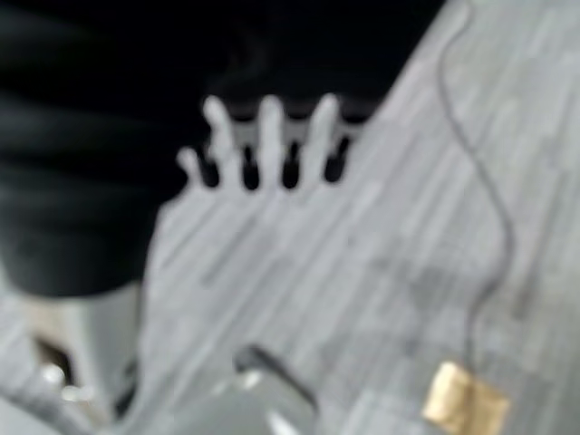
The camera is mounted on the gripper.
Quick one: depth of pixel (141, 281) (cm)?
I'd say 13.4 cm.

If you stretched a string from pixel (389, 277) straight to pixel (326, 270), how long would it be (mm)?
approx 129 mm

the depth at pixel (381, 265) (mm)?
613 mm from the camera.

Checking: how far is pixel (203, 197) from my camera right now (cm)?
Somewhere near 74.6 cm.

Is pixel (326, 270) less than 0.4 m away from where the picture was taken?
no

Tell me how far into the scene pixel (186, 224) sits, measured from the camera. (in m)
Somewhere near 0.714 m.

